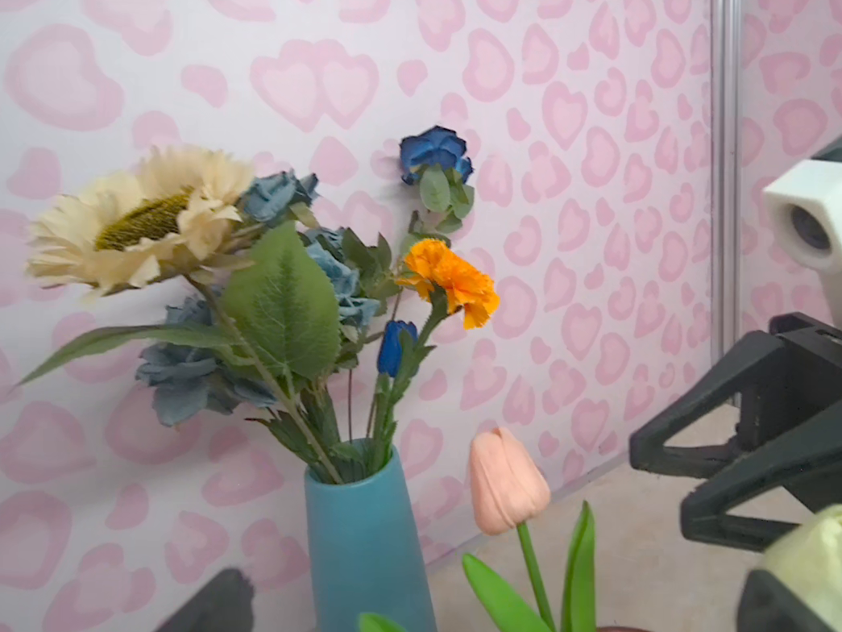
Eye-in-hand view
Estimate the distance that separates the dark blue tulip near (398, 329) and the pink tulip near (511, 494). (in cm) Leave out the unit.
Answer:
21.4
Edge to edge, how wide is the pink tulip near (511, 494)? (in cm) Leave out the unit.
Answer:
3.0
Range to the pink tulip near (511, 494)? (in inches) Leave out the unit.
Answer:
9.2
